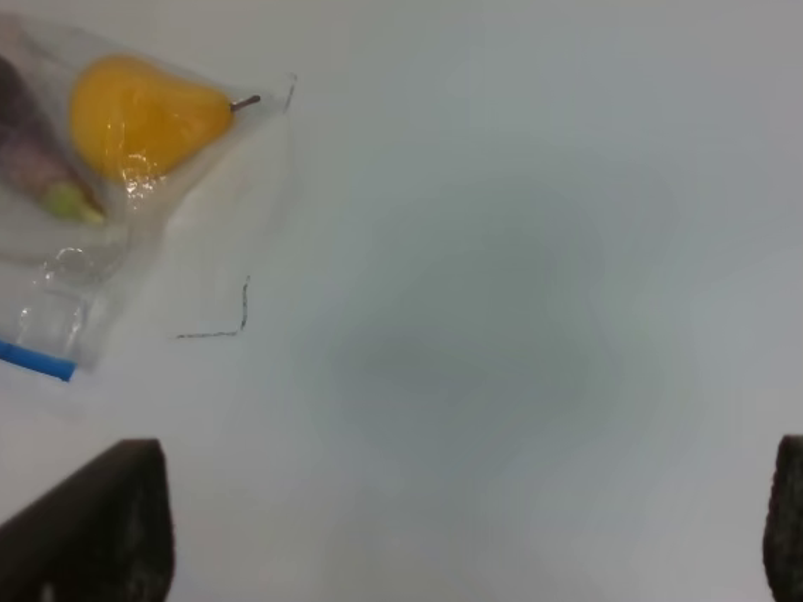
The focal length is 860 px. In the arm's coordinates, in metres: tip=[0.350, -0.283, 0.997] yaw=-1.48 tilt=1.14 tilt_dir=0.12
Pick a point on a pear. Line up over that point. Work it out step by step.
Pear: at (136, 117)
Spot straight below the gripper: below the image
Error right in the image ≈ -0.180 m
Error up in the image ≈ 0.349 m
Image right, in the arm's axes = (cos(yaw), sin(yaw)) = (cos(-1.48), sin(-1.48)) = (0.091, -0.996)
Image up, in the arm's axes = (-sin(yaw), cos(yaw)) = (0.996, 0.091)
Move = error right · image right + error up · image up = -0.180 · (0.091, -0.996) + 0.349 · (0.996, 0.091) = (0.331, 0.211) m
Target = tip + move = (0.350, -0.283) + (0.331, 0.211) = (0.681, -0.072) m
Distance to move = √(0.331² + 0.211²) = 0.393 m
Lined up already (within 0.02 m)? 0.393 ≥ 0.02, so no
